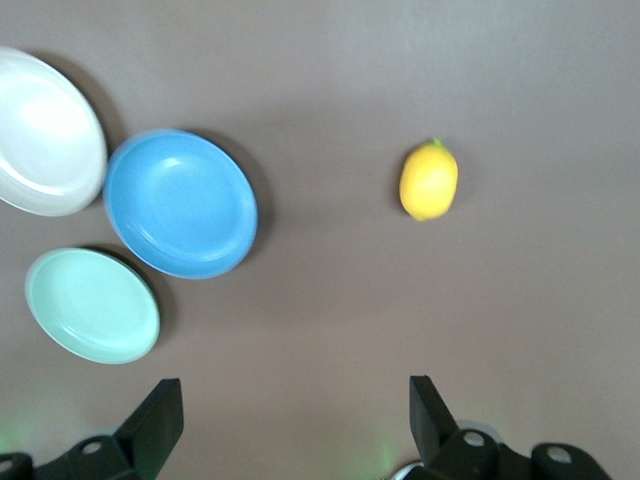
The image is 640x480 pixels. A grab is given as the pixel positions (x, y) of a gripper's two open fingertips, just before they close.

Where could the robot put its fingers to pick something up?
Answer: [[391, 179], [461, 182]]

